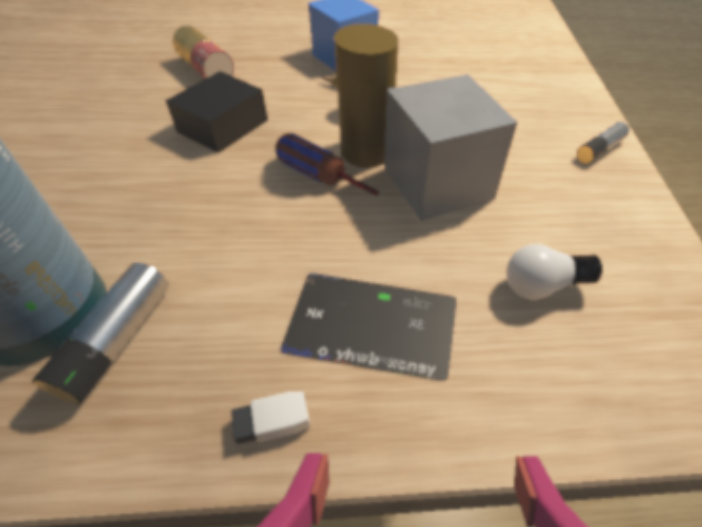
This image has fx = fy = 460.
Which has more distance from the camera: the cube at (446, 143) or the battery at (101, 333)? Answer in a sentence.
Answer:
The more distant is the cube.
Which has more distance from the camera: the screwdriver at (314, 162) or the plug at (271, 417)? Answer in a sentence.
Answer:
The more distant is the screwdriver.
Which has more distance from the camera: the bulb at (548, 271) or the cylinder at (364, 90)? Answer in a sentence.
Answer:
The more distant is the cylinder.
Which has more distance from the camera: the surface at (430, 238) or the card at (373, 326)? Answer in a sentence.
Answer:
The more distant is the surface at (430, 238).
